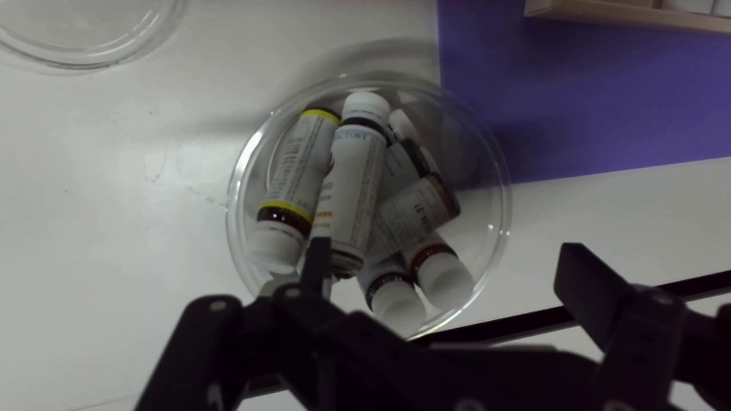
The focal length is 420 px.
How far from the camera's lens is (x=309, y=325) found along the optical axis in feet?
0.328

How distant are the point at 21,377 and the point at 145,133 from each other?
0.168m

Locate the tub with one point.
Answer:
(248,149)

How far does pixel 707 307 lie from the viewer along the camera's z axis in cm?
30.9

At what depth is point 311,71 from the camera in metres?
0.221

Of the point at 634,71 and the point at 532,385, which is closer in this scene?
the point at 532,385

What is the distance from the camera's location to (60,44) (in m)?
0.200

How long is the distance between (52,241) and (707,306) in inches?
17.05

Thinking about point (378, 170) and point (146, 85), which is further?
point (146, 85)

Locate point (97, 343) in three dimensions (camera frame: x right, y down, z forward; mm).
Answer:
(-160, 81, 249)

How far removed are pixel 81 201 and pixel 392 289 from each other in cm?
17.3

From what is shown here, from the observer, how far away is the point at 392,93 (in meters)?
0.230

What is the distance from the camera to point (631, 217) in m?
0.277

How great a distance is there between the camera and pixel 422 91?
23.3 centimetres

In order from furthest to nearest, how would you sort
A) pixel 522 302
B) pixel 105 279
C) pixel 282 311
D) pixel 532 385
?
1. pixel 522 302
2. pixel 105 279
3. pixel 282 311
4. pixel 532 385

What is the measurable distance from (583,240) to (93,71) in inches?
11.80

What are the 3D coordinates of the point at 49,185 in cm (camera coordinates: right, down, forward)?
(-16.6, -1.1, 22.0)

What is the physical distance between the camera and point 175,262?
0.242m
